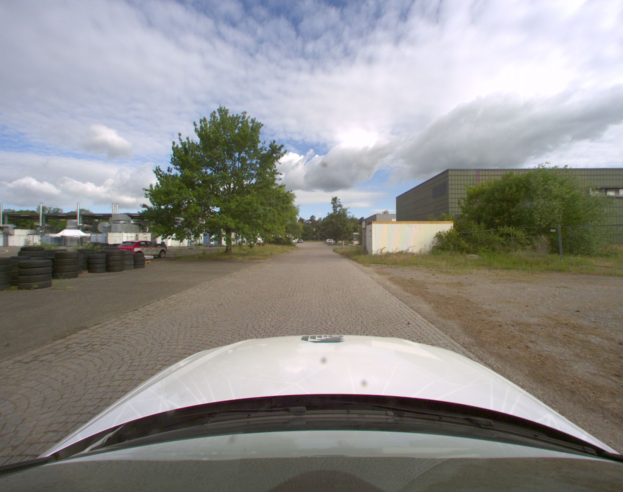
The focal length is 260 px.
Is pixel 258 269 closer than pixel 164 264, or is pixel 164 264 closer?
pixel 258 269

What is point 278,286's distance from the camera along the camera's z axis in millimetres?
8704

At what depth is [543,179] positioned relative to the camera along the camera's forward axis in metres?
16.8

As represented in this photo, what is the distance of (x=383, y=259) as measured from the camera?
1642 centimetres

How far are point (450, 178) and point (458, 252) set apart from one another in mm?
19251

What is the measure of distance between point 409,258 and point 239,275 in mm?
9877

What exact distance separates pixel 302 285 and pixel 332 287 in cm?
104

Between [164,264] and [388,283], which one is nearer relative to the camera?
[388,283]

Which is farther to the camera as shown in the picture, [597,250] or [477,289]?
[597,250]

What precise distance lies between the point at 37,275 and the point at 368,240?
1828 cm

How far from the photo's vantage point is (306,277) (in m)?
10.5

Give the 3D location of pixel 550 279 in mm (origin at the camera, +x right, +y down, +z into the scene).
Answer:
(8623, 1190, 9081)

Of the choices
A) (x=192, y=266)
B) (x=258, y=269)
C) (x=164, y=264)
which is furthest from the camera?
(x=164, y=264)

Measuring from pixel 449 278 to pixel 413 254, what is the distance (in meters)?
8.47

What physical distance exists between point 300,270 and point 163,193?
33.4ft

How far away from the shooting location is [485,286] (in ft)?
25.7

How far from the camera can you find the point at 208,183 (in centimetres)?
1772

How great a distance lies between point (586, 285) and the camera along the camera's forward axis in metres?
7.89

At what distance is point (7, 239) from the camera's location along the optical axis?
187ft

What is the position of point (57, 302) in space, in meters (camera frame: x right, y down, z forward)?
(-6.03, 1.33, 6.40)

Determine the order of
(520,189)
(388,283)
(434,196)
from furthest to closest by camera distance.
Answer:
(434,196)
(520,189)
(388,283)

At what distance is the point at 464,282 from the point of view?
8706mm

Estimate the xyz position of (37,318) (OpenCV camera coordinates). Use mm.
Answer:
(-5304, 1385, 5236)
